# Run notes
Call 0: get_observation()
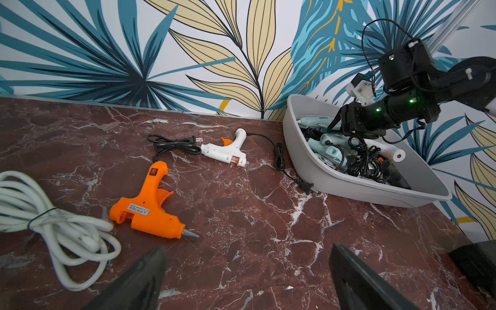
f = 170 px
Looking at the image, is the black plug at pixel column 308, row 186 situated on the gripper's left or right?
right
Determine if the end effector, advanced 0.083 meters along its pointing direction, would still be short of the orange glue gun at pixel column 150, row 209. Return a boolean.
True
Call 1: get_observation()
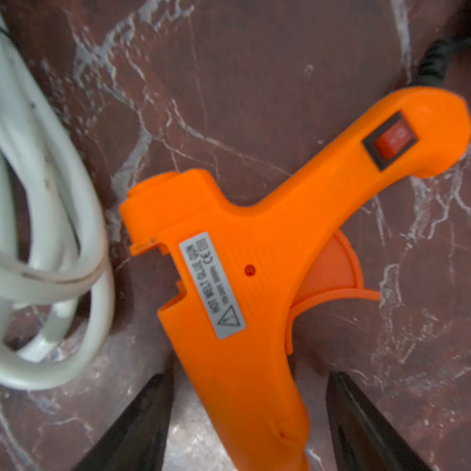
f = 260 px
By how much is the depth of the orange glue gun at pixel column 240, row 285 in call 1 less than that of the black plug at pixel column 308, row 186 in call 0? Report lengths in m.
0.331
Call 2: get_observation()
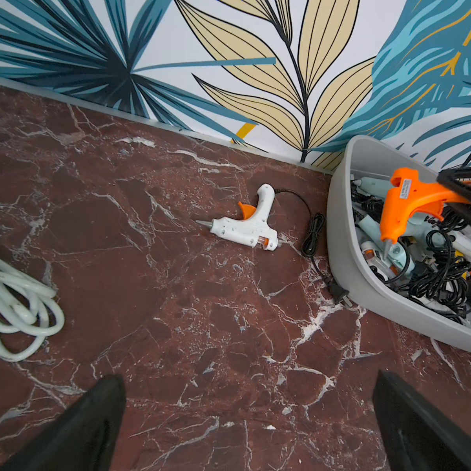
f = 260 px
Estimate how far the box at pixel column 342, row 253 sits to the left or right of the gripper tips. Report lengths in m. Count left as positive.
-0.140
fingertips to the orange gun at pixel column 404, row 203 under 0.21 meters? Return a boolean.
False
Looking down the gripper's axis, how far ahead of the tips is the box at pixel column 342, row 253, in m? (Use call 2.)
0.282
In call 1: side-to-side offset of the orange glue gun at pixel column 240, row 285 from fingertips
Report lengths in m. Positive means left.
0.003
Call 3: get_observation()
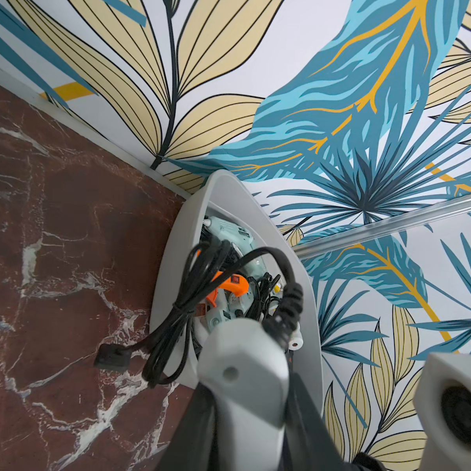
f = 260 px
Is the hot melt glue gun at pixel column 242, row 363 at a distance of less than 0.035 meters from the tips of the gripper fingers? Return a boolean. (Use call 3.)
True
